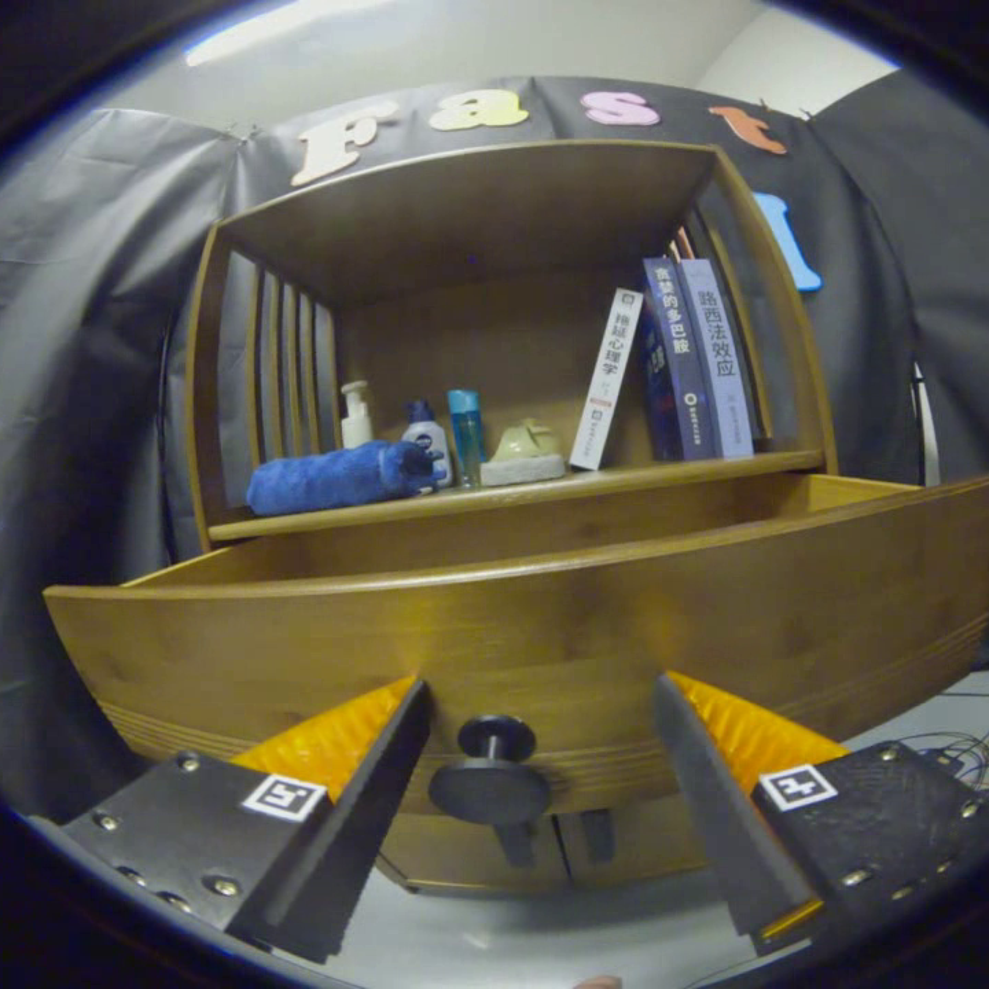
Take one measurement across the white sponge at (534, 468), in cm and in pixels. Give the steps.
True size ≈ 7.5 cm
Edges: (482, 474), (565, 466)
Size in pixels = √((565 - 482)² + (474 - 466)²) = 83 px
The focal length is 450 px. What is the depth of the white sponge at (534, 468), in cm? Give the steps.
Distance from the camera = focal length × true size / size in pixels = 450 × 7.5 / 83 = 40.7 cm
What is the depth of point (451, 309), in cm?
64.7
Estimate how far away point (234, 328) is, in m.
0.652
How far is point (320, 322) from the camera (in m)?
0.605
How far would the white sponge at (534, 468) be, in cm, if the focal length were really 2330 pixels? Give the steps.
Distance from the camera = focal length × true size / size in pixels = 2330 × 7.5 / 83 = 210.5 cm
